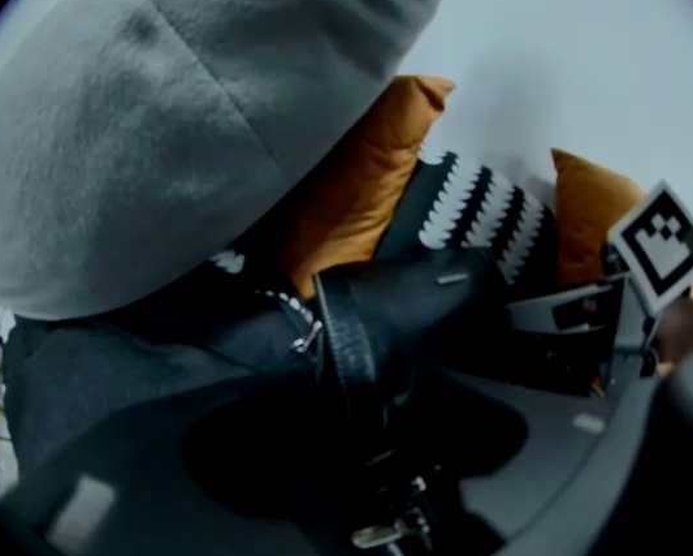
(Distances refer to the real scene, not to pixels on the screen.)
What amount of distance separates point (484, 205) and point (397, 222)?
14.1cm

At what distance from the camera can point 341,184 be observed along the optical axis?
21.1 cm

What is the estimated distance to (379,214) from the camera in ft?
0.792

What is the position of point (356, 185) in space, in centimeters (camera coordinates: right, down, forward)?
(1.1, -10.7, 21.3)

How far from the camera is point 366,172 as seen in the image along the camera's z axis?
0.677 ft

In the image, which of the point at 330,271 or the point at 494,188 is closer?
the point at 330,271

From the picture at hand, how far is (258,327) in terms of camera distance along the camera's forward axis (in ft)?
0.718

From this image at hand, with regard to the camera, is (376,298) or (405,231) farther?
(405,231)

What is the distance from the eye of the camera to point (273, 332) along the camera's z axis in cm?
22.4

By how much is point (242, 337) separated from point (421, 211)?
30.1 centimetres

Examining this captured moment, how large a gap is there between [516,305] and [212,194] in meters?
0.247

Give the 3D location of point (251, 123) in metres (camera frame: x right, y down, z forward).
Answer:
(-0.044, -0.069, 0.071)

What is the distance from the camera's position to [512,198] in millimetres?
236

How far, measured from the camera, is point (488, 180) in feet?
0.812

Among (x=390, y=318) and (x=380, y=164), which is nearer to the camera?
(x=390, y=318)

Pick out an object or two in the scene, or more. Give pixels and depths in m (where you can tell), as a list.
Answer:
- metal buckle [384,534]
- black strap [347,345]: 0.113 m

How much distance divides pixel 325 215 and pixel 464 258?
0.165 metres

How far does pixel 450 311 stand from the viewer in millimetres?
143
